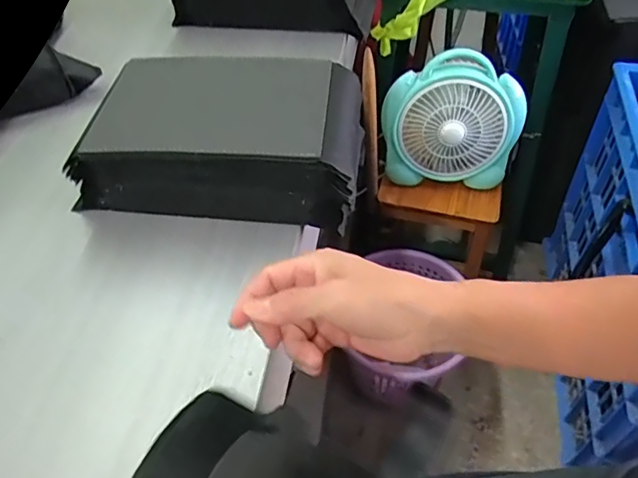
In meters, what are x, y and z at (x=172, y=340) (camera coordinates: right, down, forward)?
(-0.130, 0.090, 0.465)

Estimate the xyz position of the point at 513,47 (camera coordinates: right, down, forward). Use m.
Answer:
(0.591, -0.584, 1.598)

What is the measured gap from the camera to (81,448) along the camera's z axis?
1.375ft

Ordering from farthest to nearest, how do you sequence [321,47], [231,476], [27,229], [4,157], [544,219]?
[544,219] > [321,47] > [4,157] > [27,229] > [231,476]

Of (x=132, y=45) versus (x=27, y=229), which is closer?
(x=27, y=229)

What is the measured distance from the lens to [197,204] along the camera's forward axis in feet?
1.76

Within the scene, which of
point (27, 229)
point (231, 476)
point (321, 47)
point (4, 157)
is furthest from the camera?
point (321, 47)

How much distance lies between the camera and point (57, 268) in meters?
0.52

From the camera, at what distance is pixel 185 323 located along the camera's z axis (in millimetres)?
474

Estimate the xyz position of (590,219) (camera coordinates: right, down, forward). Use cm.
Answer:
(51.8, -3.8, 100.4)

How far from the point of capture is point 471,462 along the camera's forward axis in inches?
42.79

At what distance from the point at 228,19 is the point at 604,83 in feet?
2.40

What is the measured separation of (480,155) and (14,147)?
28.50 inches

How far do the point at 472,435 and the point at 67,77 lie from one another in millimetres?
1004

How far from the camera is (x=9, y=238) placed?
21.65 inches

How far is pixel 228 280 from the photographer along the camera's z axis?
19.64 inches

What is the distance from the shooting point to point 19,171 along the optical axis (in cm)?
62.1

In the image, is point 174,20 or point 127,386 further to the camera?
point 174,20

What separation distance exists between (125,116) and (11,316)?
0.21 meters

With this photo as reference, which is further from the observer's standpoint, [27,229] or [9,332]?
[27,229]

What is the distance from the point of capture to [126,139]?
483 millimetres

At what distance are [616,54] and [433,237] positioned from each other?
0.60m

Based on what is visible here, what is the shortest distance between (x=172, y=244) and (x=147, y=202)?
54 millimetres
